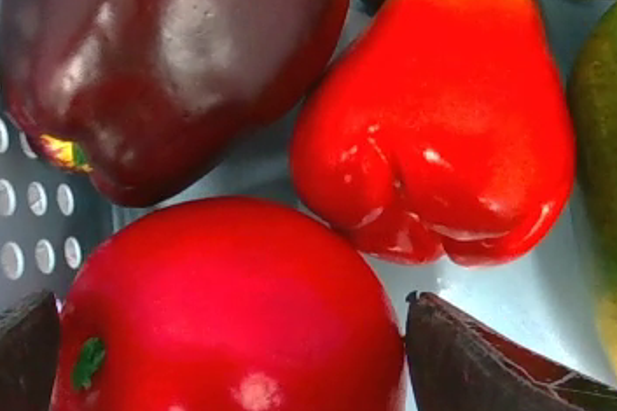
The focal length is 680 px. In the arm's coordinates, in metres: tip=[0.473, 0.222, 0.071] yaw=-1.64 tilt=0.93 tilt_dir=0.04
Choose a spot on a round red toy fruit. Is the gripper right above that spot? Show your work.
Round red toy fruit: pixel (228, 397)
Going straight down, the gripper lands at: (229, 301)
Gap right in the picture ≈ 0.004 m
Gap up in the picture ≈ -0.016 m
Picture right, in the arm's axes = (cos(yaw), sin(yaw)) = (cos(-1.64), sin(-1.64)) = (-0.069, -0.998)
Picture up, in the arm's axes = (-sin(yaw), cos(yaw)) = (0.998, -0.069)
Move = gap right × picture right + gap up × picture up = 0.004 × (-0.069, -0.998) + (-0.016) × (0.998, -0.069) = (-0.016, -0.003) m
Target = tip + move = (0.473, 0.222) + (-0.016, -0.003) = (0.457, 0.219) m
Length of the move = √((-0.016)² + (-0.003)²) = 0.016 m
Lined up (within 0.02 m)? 0.016 < 0.02, so yes
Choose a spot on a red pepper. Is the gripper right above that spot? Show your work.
Red pepper: pixel (434, 142)
Going straight down, the gripper lands at: (229, 301)
Gap right in the picture ≈ 0.044 m
Gap up in the picture ≈ 0.033 m
Picture right, in the arm's axes = (cos(yaw), sin(yaw)) = (cos(-1.64), sin(-1.64)) = (-0.069, -0.998)
Picture up, in the arm's axes = (-sin(yaw), cos(yaw)) = (0.998, -0.069)
Move = gap right × picture right + gap up × picture up = 0.044 × (-0.069, -0.998) + 0.033 × (0.998, -0.069) = (0.030, -0.046) m
Target = tip + move = (0.473, 0.222) + (0.030, -0.046) = (0.503, 0.176) m
Length of the move = √(0.030² + (-0.046)²) = 0.055 m
Lined up (within 0.02 m)? 0.055 ≥ 0.02, so no
